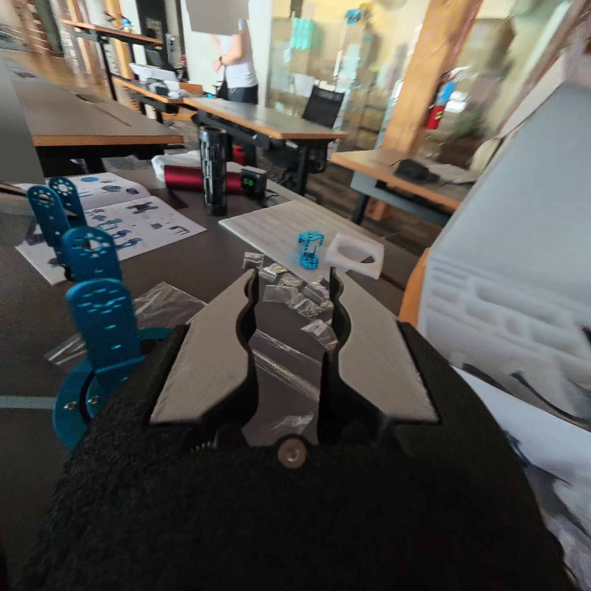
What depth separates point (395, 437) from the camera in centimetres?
5.9

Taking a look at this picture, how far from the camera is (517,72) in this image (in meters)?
3.70

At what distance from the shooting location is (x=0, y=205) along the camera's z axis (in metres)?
0.26

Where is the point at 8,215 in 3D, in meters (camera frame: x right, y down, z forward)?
(-0.315, -0.087, 0.272)

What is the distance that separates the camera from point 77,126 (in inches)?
38.44

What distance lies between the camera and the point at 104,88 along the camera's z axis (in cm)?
424.8

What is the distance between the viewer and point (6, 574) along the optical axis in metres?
0.17

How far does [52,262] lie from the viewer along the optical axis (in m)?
0.41

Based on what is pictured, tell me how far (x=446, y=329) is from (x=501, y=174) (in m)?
0.21

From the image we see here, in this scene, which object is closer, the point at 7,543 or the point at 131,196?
the point at 7,543

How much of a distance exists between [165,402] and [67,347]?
1.138ft

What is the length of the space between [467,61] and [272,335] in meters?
4.32

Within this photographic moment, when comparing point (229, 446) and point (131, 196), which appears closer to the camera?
point (229, 446)

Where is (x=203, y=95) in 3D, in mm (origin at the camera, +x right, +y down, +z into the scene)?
(-1033, -2258, 2796)

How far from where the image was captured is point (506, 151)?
0.839 ft

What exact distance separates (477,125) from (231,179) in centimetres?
476.1

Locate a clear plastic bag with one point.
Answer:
(281,361)
